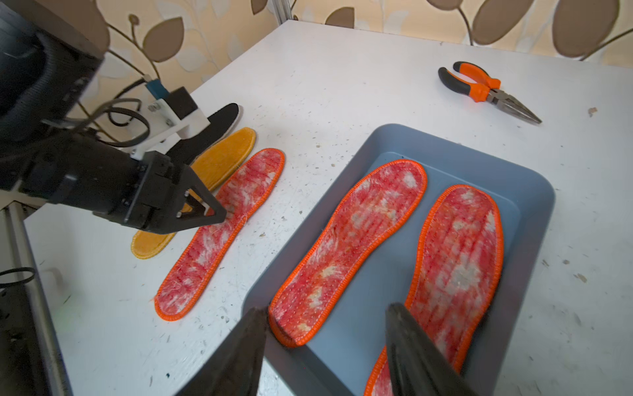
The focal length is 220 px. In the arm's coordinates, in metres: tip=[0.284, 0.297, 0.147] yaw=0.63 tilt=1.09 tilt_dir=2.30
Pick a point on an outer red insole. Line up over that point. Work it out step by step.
Outer red insole: at (460, 245)
Where the gripper would land: (349, 344)
Gap right in the image ≈ 0.113 m
Gap up in the image ≈ 0.076 m
Image right, in the arm's axes = (cos(yaw), sin(yaw)) = (cos(0.63), sin(0.63)) = (0.808, 0.589)
Image up, in the arm's axes = (-sin(yaw), cos(yaw)) = (-0.589, 0.808)
Move = gap right × image right + gap up × image up = 0.113 × (0.808, 0.589) + 0.076 × (-0.589, 0.808) = (0.047, 0.128) m
New position = tip + move = (0.284, 0.297) + (0.047, 0.128) = (0.331, 0.425) m
Length of the move = √(0.047² + 0.128²) = 0.136 m
Lined up before moving (within 0.02 m)? 0.136 ≥ 0.02, so no
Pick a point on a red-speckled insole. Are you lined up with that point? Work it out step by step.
Red-speckled insole: at (376, 207)
Where the gripper would land: (349, 344)
Gap right in the image ≈ 0.040 m
Gap up in the image ≈ 0.124 m
Image right, in the arm's axes = (cos(yaw), sin(yaw)) = (cos(0.63), sin(0.63)) = (0.808, 0.589)
Image up, in the arm's axes = (-sin(yaw), cos(yaw)) = (-0.589, 0.808)
Move = gap right × image right + gap up × image up = 0.040 × (0.808, 0.589) + 0.124 × (-0.589, 0.808) = (-0.041, 0.124) m
New position = tip + move = (0.284, 0.297) + (-0.041, 0.124) = (0.243, 0.421) m
Length of the move = √((-0.041)² + 0.124²) = 0.131 m
Lined up (within 0.02 m)? 0.131 ≥ 0.02, so no
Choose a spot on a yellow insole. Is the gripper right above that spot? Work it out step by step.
Yellow insole: at (216, 164)
Where the gripper would land: (349, 344)
Gap right in the image ≈ -0.201 m
Gap up in the image ≈ 0.230 m
Image right, in the arm's axes = (cos(yaw), sin(yaw)) = (cos(0.63), sin(0.63)) = (0.808, 0.589)
Image up, in the arm's axes = (-sin(yaw), cos(yaw)) = (-0.589, 0.808)
Move = gap right × image right + gap up × image up = -0.201 × (0.808, 0.589) + 0.230 × (-0.589, 0.808) = (-0.298, 0.067) m
New position = tip + move = (0.284, 0.297) + (-0.298, 0.067) = (-0.014, 0.364) m
Length of the move = √((-0.298)² + 0.067²) = 0.305 m
Lined up (within 0.02 m)? 0.305 ≥ 0.02, so no
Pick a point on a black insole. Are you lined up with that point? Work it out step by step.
Black insole: at (196, 146)
Where the gripper would land: (349, 344)
Gap right in the image ≈ -0.260 m
Gap up in the image ≈ 0.284 m
Image right, in the arm's axes = (cos(yaw), sin(yaw)) = (cos(0.63), sin(0.63)) = (0.808, 0.589)
Image up, in the arm's axes = (-sin(yaw), cos(yaw)) = (-0.589, 0.808)
Move = gap right × image right + gap up × image up = -0.260 × (0.808, 0.589) + 0.284 × (-0.589, 0.808) = (-0.377, 0.076) m
New position = tip + move = (0.284, 0.297) + (-0.377, 0.076) = (-0.093, 0.373) m
Length of the move = √((-0.377)² + 0.076²) = 0.385 m
Lined up (within 0.02 m)? 0.385 ≥ 0.02, so no
